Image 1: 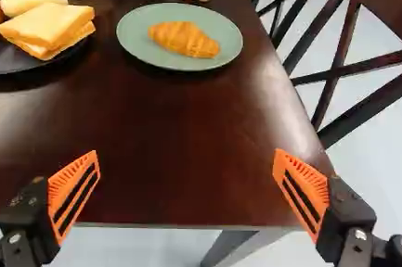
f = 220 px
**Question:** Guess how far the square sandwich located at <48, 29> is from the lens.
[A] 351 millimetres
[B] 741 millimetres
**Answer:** A

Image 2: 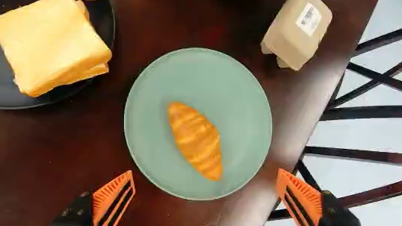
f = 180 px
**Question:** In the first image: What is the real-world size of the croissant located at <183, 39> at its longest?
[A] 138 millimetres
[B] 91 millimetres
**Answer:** A

